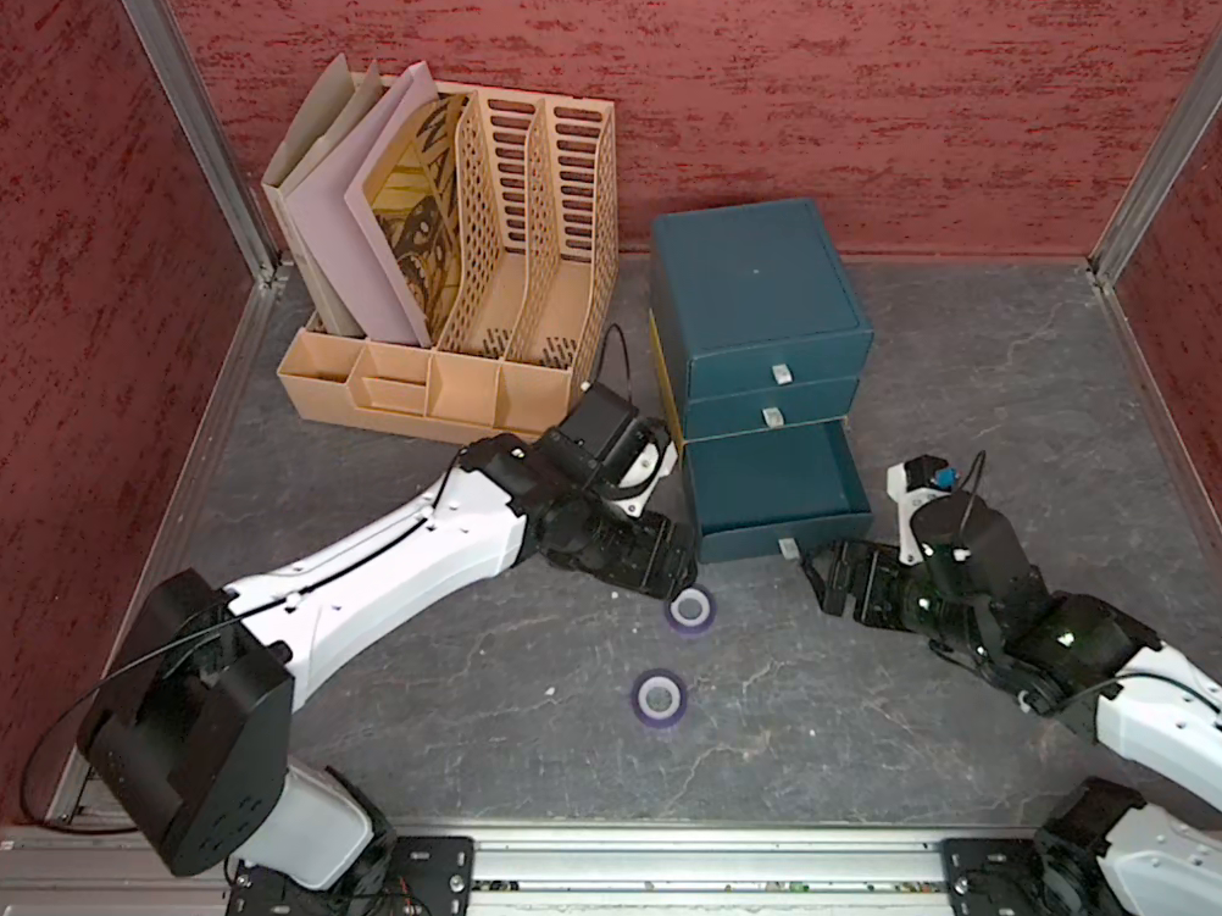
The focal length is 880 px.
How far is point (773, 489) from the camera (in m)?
1.00
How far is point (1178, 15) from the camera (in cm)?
99.1
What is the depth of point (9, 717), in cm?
77.9
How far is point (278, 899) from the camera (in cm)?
74.5
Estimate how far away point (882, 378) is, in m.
1.12
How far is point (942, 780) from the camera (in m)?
0.82
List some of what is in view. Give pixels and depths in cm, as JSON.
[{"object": "purple tape roll", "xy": [659, 698], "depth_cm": 85.7}, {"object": "grey-beige folder", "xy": [335, 110], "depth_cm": 94.7}, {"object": "yellow patterned book", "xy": [417, 188], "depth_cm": 99.1}]
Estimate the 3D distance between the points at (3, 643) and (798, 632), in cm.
72.8
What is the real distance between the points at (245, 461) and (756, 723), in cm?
64.7
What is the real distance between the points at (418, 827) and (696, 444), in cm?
44.8
